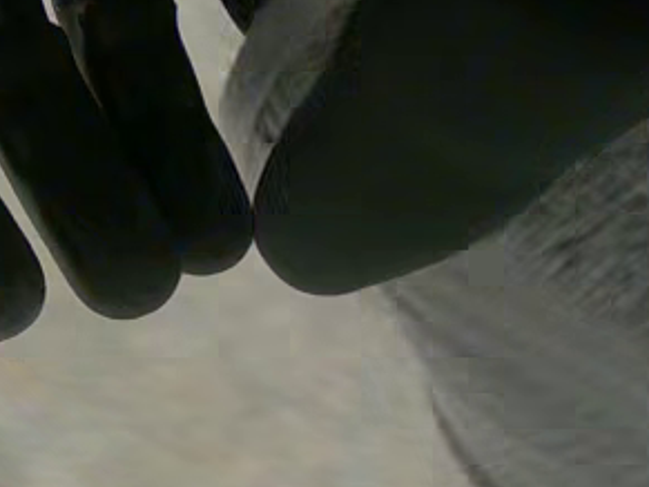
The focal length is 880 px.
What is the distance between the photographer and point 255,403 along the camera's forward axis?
706 mm

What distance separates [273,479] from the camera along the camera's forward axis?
70.7cm

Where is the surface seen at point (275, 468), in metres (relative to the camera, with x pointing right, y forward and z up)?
(-0.040, 0.707, -0.184)

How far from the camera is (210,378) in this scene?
27.55 inches

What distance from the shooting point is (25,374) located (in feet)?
2.204

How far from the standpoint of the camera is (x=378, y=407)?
724 mm

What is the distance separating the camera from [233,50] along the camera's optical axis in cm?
71.4

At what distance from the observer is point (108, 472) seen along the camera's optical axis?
68.1 cm

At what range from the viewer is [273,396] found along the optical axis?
27.90 inches

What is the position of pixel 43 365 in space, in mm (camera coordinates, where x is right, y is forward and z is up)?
(-224, 675, -97)

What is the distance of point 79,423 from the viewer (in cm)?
67.8
